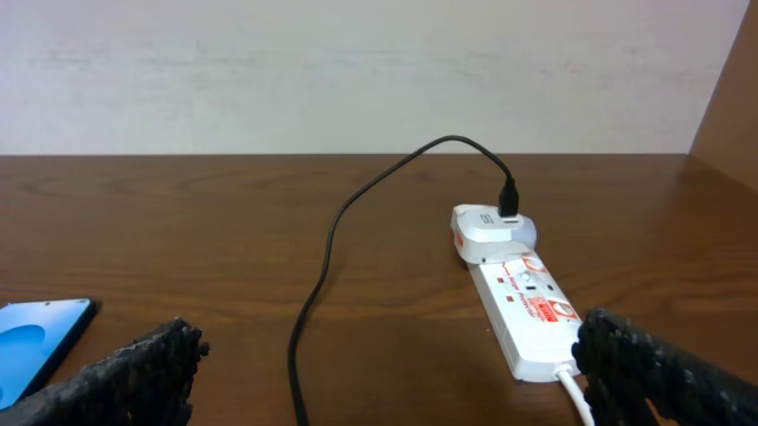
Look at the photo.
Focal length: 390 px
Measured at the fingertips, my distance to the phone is 333 millimeters.
